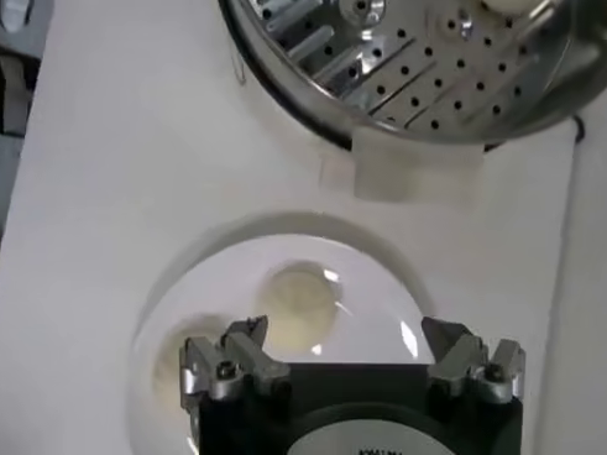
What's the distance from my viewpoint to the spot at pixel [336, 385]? I'd say 14.9 centimetres.
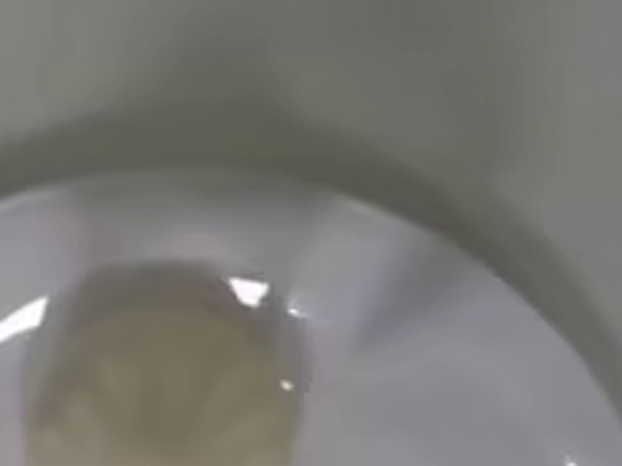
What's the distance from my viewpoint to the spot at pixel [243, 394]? I'd say 27.9 centimetres.
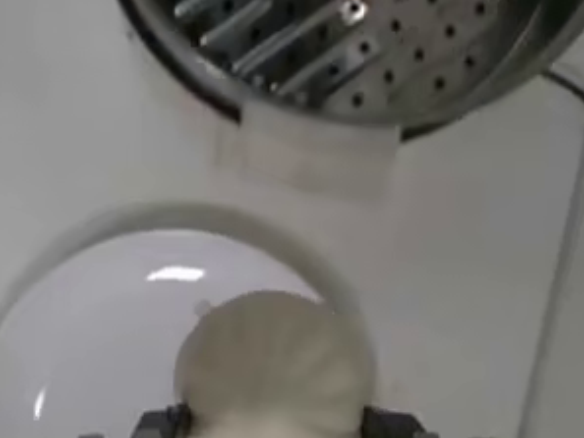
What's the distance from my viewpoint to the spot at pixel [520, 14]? I'd say 42.8 centimetres.
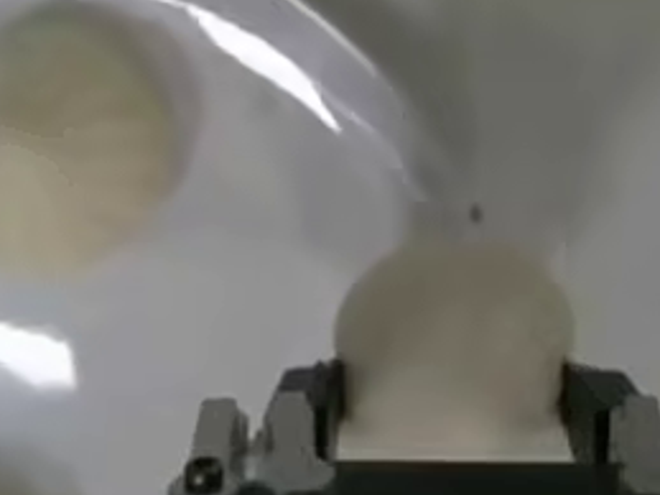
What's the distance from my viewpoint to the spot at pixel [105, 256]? I'd say 30.9 centimetres.
